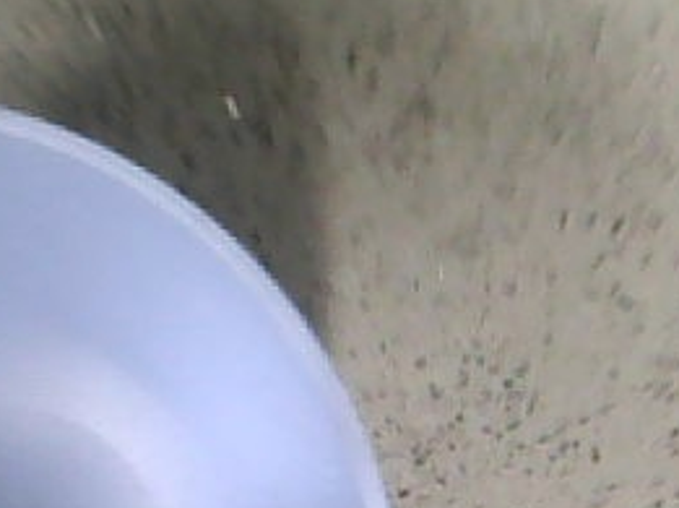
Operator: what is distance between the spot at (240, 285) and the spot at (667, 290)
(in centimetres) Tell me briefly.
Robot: 10.3 cm
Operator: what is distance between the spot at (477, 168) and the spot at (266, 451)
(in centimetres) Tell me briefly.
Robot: 7.7 cm
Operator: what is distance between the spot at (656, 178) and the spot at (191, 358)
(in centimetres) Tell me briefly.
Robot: 9.6 cm
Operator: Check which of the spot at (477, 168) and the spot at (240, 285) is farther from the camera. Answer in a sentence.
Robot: The spot at (477, 168), it's more distant.
